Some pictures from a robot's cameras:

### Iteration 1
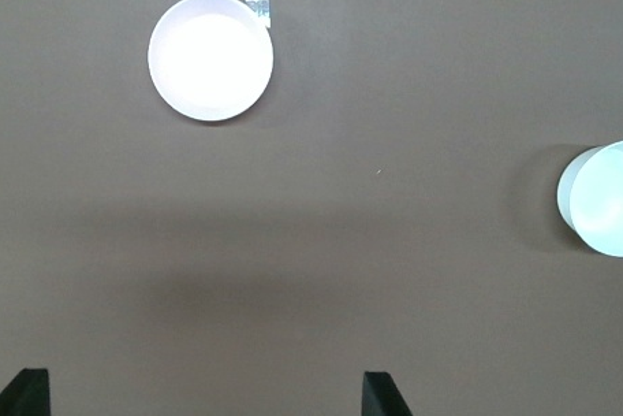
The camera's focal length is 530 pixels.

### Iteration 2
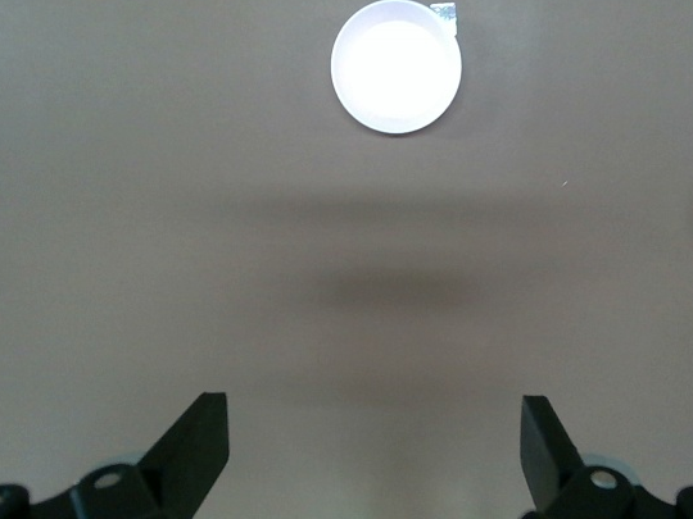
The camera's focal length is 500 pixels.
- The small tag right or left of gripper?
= right
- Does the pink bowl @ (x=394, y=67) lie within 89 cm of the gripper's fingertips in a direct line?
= yes
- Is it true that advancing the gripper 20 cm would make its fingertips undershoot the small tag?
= yes
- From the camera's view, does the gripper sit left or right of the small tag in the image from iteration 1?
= left
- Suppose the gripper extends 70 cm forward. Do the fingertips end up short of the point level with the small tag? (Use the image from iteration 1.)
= no
